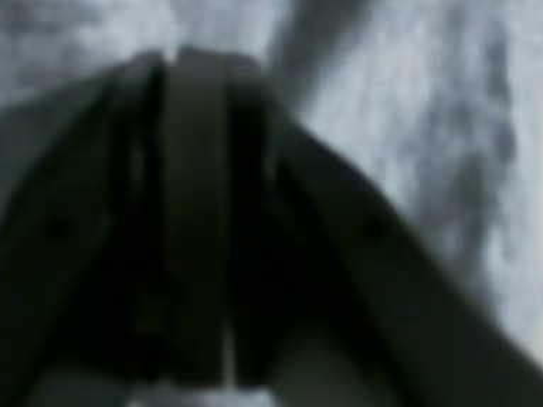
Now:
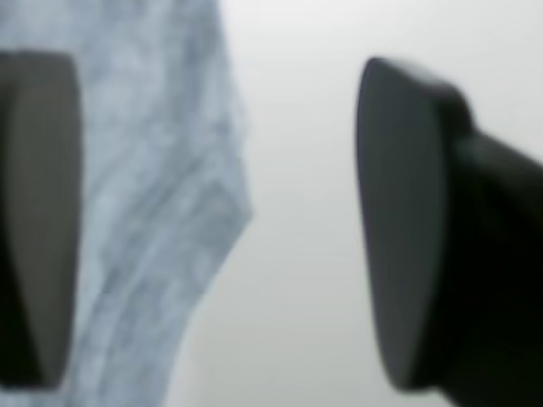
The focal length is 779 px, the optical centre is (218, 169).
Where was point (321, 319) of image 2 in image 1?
out of view
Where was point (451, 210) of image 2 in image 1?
on the gripper
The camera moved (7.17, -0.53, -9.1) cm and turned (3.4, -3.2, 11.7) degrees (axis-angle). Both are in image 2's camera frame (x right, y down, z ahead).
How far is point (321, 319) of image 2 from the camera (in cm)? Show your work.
Same point in image 1: out of view, so can't triangulate
Estimated depth ~ 25.8 cm
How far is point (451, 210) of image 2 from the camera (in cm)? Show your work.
Same point in image 1: it moves with the camera, so can't triangulate
Estimated depth ~ 8.4 cm
